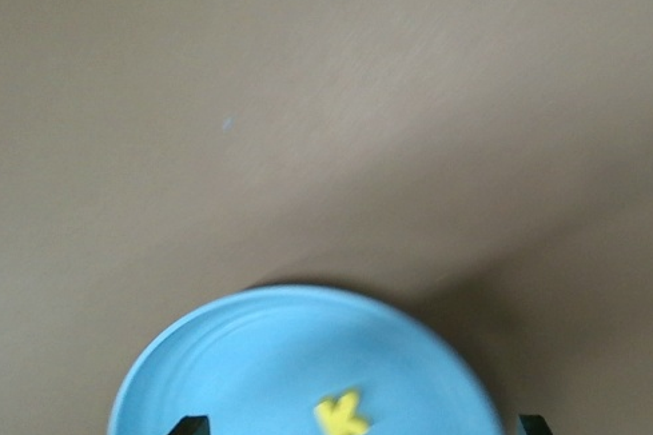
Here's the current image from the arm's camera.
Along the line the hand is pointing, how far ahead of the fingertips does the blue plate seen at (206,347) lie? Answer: 9.2 cm
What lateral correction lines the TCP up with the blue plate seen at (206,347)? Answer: left by 8.5 cm
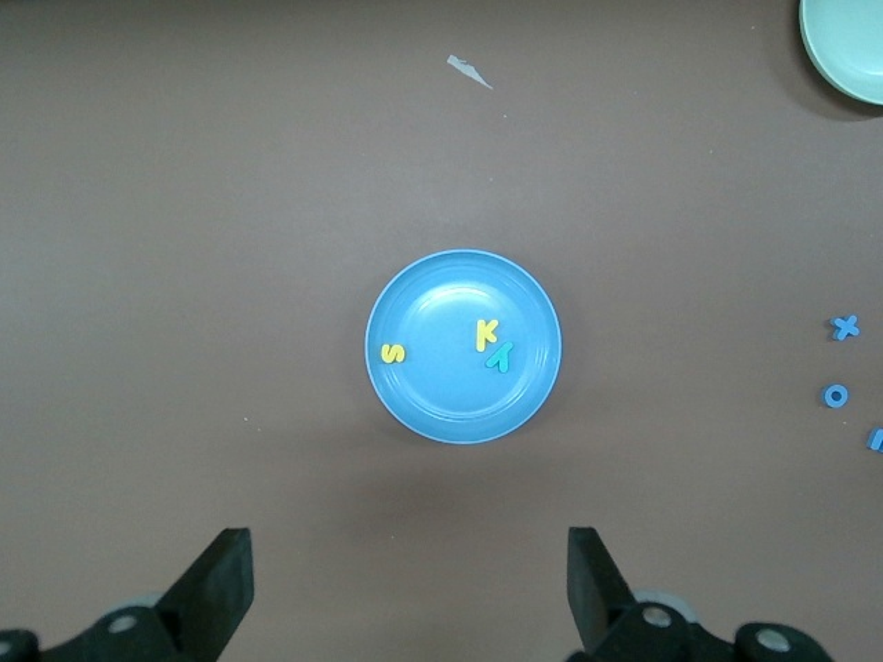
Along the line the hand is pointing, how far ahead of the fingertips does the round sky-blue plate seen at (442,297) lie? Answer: 39.5 cm
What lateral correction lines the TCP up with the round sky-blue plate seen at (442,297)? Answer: right by 0.6 cm
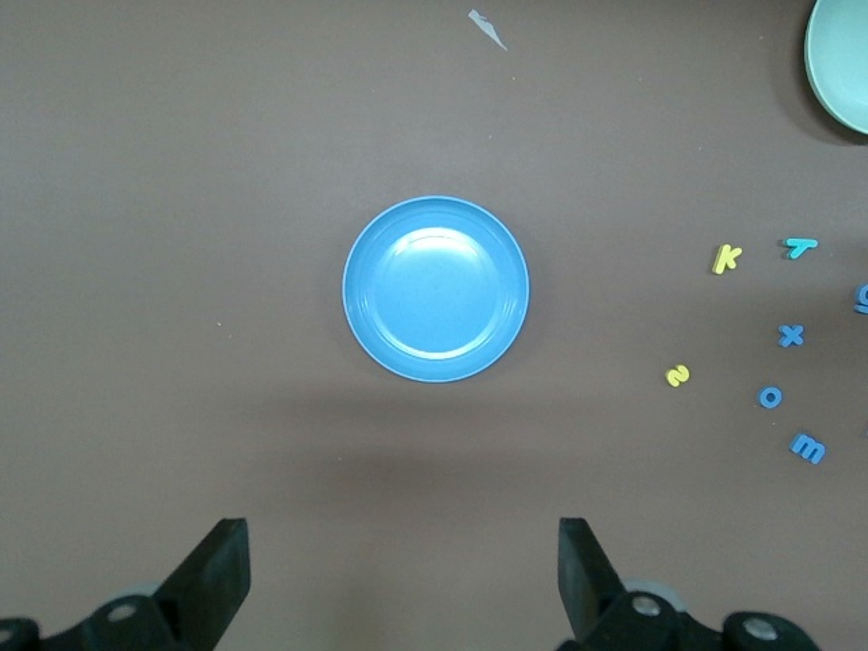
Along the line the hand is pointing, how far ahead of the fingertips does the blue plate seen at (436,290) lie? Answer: 41.8 cm
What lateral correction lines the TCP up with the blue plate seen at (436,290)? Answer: right by 0.7 cm
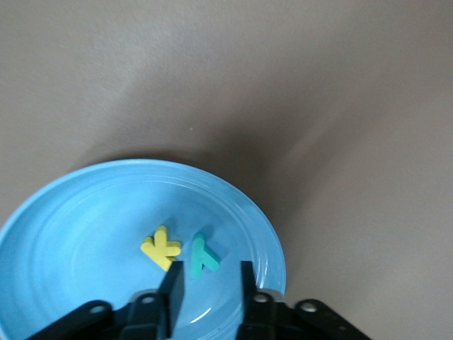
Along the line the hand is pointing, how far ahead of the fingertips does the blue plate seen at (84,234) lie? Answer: 2.9 cm
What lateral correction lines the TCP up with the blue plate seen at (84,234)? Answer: left by 9.1 cm
